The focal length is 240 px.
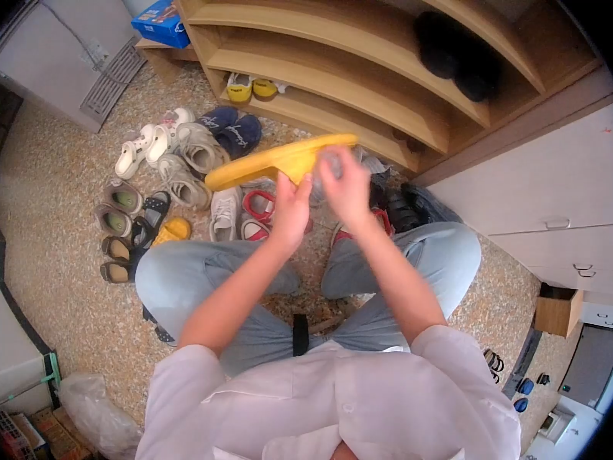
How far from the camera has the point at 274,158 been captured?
0.323 m

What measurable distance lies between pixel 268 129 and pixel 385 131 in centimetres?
40.4

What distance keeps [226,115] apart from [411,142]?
0.649 meters

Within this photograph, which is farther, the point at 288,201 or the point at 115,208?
the point at 115,208

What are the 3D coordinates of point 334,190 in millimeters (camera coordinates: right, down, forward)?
(39, -55, 324)

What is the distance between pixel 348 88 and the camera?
1.810ft

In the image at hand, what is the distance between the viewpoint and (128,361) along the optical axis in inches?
25.55

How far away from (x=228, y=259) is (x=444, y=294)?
415mm

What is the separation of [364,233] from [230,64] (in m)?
0.607

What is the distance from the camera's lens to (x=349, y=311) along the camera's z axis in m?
0.637

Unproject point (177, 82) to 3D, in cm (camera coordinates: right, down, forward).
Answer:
(-54.2, -64.4, 75.4)

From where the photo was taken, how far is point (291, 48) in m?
0.544

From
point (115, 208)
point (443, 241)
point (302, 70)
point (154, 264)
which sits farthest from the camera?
point (115, 208)

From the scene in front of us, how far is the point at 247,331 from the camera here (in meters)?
0.388

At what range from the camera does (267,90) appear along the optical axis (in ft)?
2.169

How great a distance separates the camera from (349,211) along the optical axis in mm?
324

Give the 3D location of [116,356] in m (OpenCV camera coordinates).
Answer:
(-0.799, 0.533, 0.643)

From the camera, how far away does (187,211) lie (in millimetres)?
723

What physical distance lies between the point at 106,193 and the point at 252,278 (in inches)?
30.46

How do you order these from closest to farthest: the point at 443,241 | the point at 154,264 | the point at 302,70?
the point at 154,264 < the point at 443,241 < the point at 302,70

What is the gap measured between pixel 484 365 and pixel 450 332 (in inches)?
3.22

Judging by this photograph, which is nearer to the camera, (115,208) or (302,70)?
(302,70)
